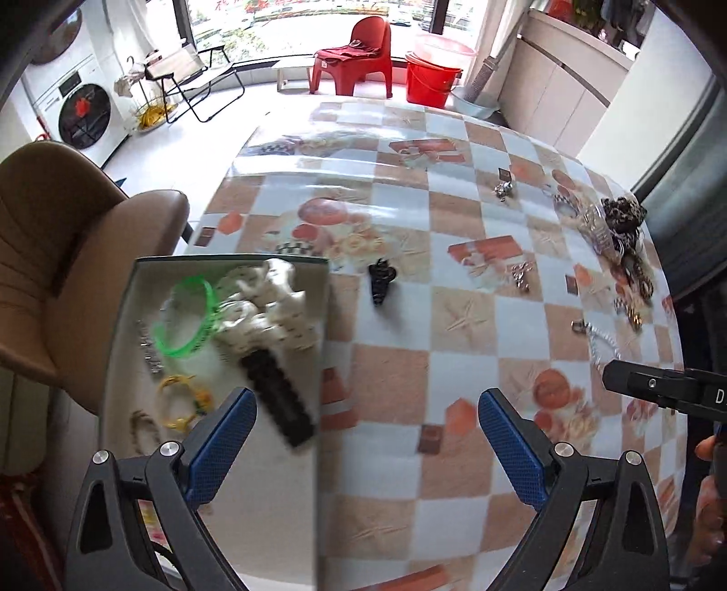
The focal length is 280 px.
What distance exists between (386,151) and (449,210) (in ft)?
0.40

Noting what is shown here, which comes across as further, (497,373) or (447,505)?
(497,373)

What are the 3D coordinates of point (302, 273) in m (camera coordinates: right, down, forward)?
(-0.054, -0.031, 0.231)

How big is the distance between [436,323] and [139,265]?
0.986ft

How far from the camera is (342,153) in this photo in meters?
0.32

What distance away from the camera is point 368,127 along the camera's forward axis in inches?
13.49

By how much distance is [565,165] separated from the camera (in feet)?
1.18

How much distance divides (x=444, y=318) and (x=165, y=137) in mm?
2020

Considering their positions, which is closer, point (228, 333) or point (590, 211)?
point (228, 333)

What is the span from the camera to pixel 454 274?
0.27 m

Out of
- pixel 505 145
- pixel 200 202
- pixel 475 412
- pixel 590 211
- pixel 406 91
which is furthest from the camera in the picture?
pixel 406 91

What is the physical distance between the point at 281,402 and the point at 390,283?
0.14m

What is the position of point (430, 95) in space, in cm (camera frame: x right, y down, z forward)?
(36.9, -124.6, 124.3)

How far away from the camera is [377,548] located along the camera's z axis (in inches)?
6.64

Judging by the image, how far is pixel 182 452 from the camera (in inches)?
2.48

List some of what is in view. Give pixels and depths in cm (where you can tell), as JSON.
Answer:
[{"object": "yellow hair tie", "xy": [181, 400]}, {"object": "black scalloped clip", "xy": [279, 400], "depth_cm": 20.4}, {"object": "green bangle", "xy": [188, 318]}, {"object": "grey tray", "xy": [214, 509], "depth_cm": 16.6}, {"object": "brown chair", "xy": [49, 254]}, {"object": "white dotted scrunchie", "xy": [268, 309], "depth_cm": 19.8}]

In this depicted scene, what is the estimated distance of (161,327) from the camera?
0.21 m

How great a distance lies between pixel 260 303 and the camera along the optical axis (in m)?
0.22
